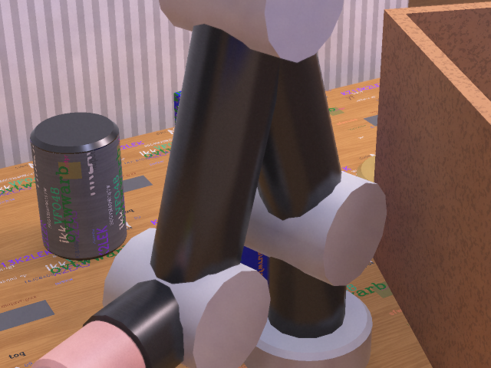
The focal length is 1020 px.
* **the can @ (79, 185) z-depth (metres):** 0.837
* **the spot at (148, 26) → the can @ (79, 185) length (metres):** 0.298
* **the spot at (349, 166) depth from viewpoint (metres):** 1.024
